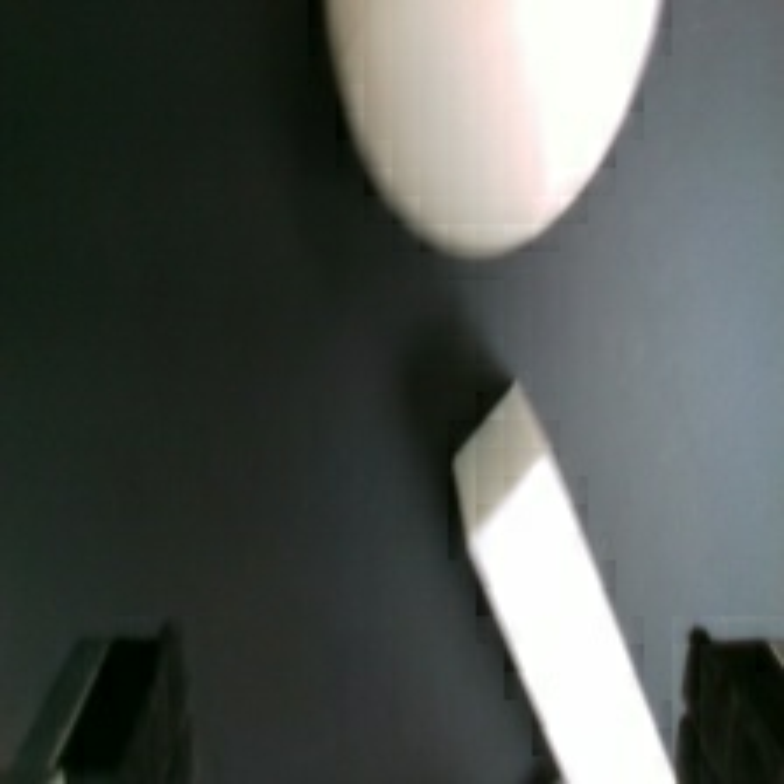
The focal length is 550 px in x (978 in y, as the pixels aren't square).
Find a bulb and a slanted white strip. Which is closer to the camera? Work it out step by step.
Bulb: at (491, 106), depth ~ 8.6 cm
Slanted white strip: at (544, 579), depth ~ 12.2 cm
Compare the depths: 8.6 < 12.2
Closer: bulb
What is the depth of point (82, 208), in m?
0.14
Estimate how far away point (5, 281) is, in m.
0.14
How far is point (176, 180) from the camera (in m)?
0.14
